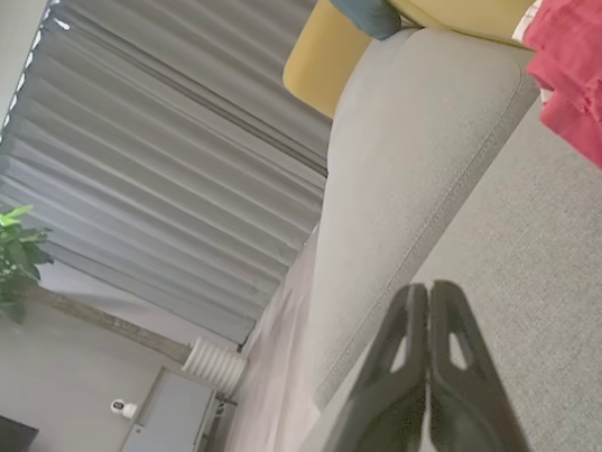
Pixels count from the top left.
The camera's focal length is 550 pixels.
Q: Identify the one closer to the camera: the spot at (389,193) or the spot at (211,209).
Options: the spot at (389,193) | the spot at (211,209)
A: the spot at (389,193)
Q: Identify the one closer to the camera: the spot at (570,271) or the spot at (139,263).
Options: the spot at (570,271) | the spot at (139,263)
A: the spot at (570,271)
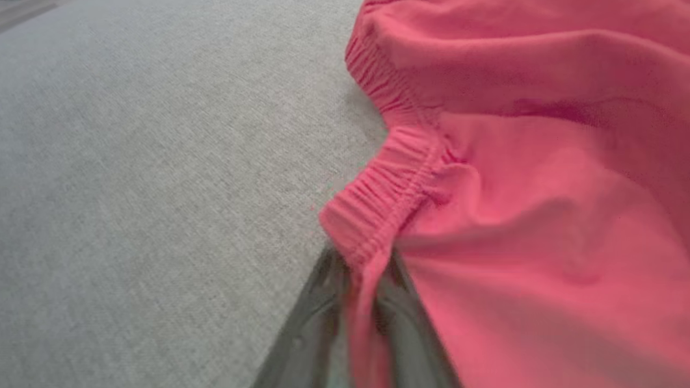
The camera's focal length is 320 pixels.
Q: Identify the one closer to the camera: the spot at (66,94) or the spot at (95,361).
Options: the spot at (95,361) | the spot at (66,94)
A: the spot at (95,361)
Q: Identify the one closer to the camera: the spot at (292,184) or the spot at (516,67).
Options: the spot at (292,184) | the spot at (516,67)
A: the spot at (516,67)
